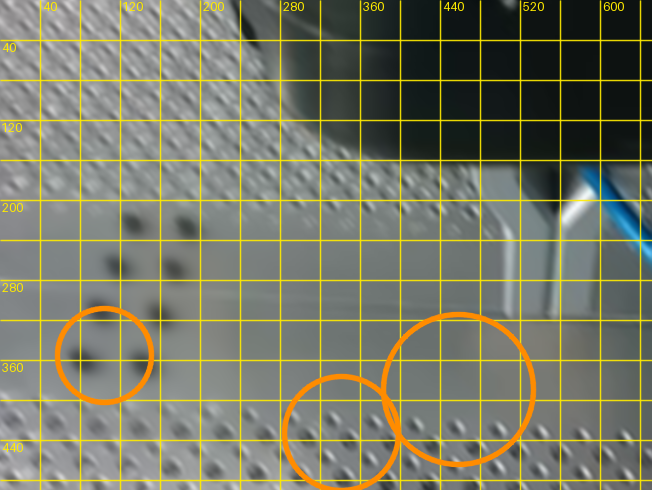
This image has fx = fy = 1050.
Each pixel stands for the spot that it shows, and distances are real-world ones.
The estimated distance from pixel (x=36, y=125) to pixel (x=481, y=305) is 11.8 inches.
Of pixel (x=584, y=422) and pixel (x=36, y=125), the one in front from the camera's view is pixel (x=584, y=422).
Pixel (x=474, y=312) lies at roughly 21.4 inches from the camera.
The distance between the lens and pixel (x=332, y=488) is 19.1 inches.
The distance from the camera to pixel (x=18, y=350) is 21.8 inches.
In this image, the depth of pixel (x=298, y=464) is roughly 19.5 inches.
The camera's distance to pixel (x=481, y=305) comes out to 21.5 inches.
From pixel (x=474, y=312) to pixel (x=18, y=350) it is 9.1 inches.
